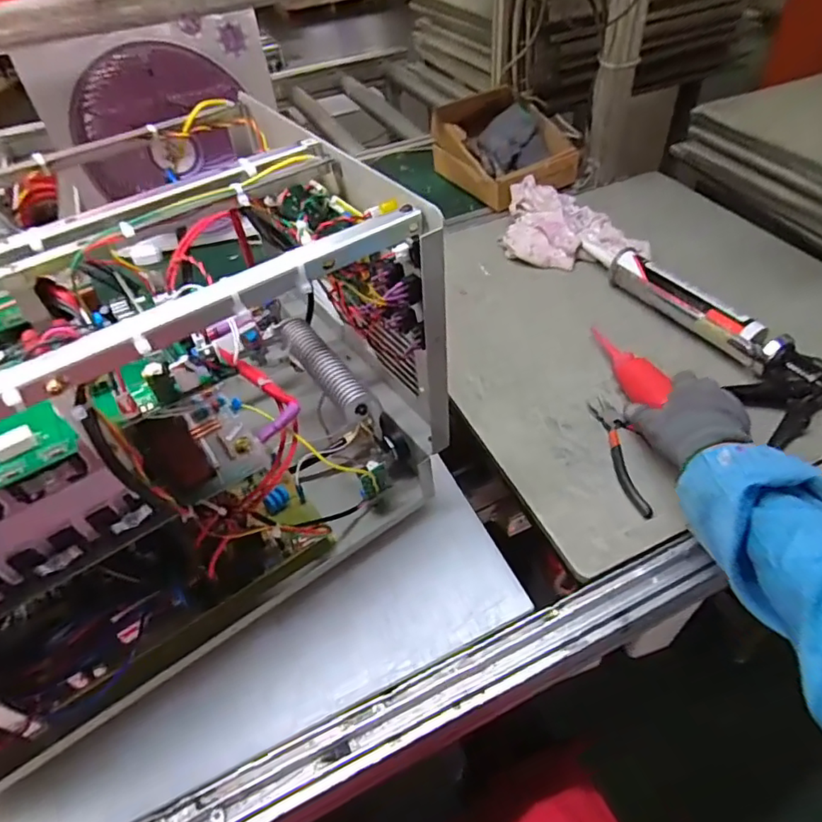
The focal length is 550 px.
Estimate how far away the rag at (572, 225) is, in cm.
84.1
